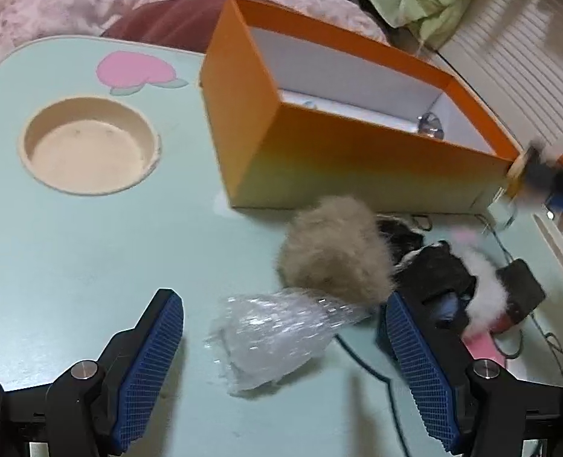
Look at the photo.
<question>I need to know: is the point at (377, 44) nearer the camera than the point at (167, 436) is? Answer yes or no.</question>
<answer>No</answer>
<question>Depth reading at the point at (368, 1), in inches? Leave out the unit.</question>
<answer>43.1</answer>
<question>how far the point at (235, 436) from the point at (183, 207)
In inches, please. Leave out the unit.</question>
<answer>4.2</answer>
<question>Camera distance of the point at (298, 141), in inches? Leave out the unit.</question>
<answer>6.3</answer>
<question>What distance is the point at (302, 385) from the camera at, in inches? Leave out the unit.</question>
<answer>5.7</answer>
